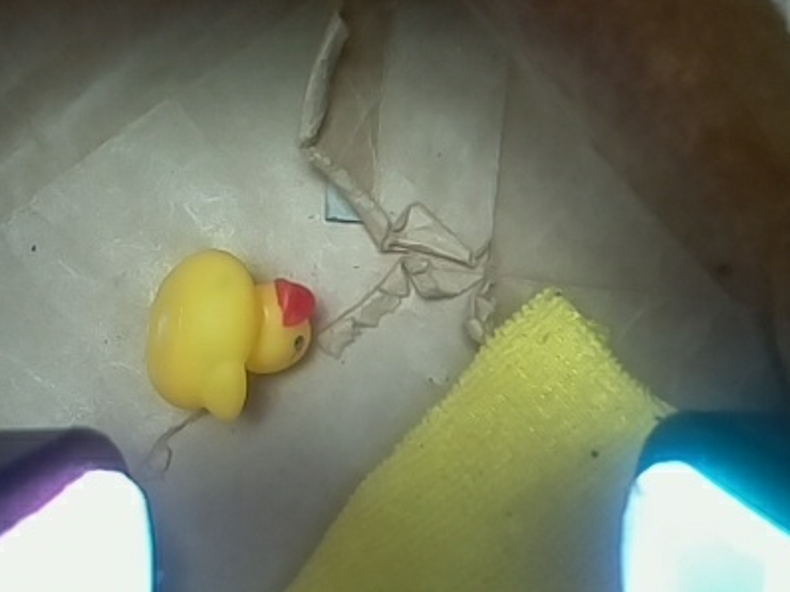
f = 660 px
In image terms, the vertical direction the yellow knitted cloth at pixel (461,587) must move to reach the small glossy yellow duck is up.
Horizontal centring requires the small glossy yellow duck to move toward the right.
If the small glossy yellow duck were picked up and set down at the yellow knitted cloth at pixel (461,587), it would have traveled across the image to the right.
